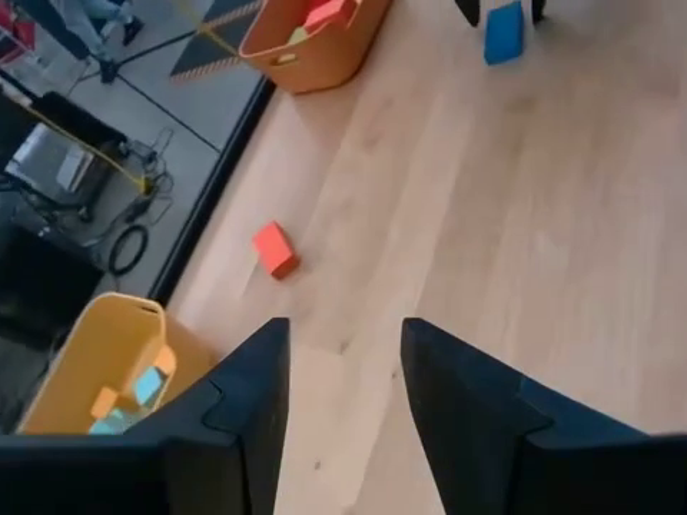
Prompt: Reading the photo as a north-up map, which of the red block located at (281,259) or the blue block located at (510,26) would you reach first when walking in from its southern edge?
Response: the red block

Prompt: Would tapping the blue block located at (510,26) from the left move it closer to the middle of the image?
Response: no

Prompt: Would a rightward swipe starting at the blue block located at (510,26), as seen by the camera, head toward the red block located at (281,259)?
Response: no

